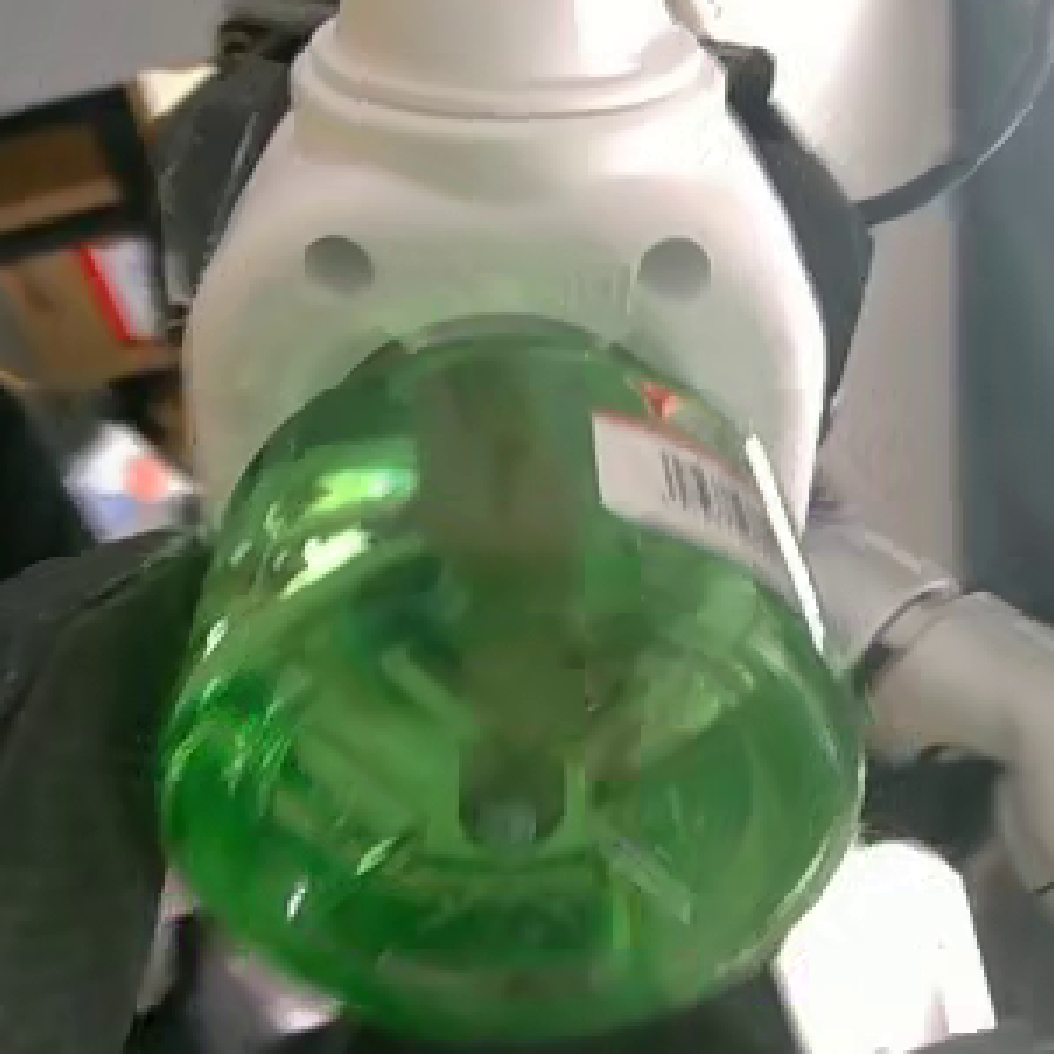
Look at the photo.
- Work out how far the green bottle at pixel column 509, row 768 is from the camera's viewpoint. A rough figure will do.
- around 9 centimetres
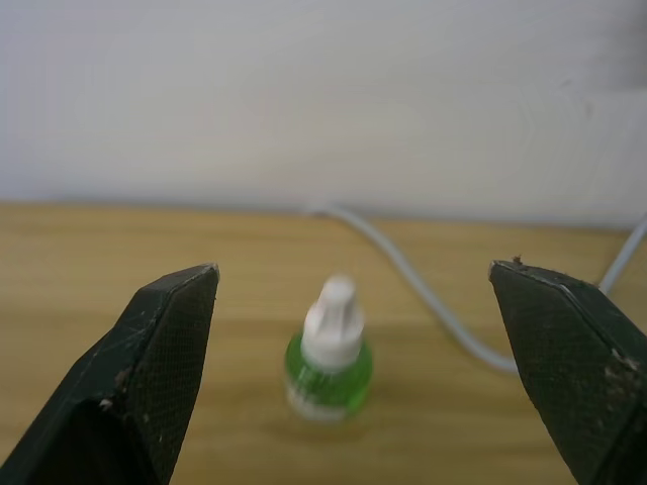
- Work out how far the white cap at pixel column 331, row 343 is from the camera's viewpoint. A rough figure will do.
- around 17 centimetres
